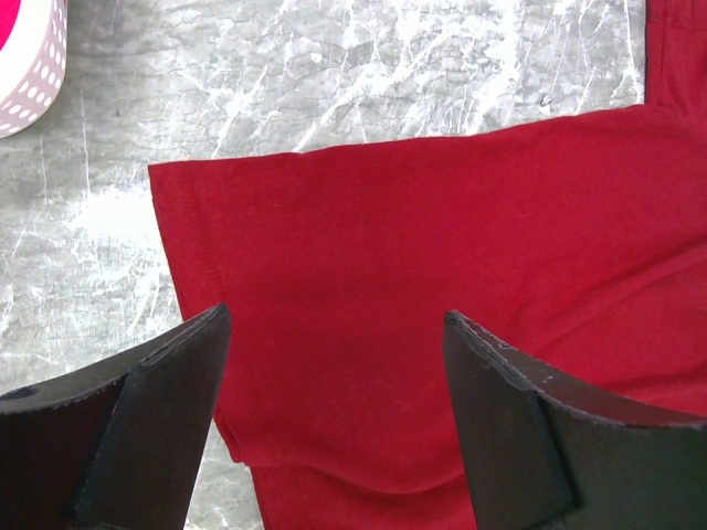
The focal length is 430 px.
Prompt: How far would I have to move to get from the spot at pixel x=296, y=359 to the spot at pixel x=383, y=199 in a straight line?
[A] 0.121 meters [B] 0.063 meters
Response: [A]

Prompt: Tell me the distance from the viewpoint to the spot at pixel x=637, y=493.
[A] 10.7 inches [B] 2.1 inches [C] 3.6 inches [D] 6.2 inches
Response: [B]

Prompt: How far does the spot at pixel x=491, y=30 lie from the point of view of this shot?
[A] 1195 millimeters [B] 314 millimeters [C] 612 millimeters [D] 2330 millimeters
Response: [B]

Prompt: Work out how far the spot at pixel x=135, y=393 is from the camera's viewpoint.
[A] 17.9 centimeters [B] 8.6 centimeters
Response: [B]

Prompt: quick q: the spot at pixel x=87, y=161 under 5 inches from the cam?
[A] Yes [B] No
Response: [B]

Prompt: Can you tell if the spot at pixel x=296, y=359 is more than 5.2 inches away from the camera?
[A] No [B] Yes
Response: [B]

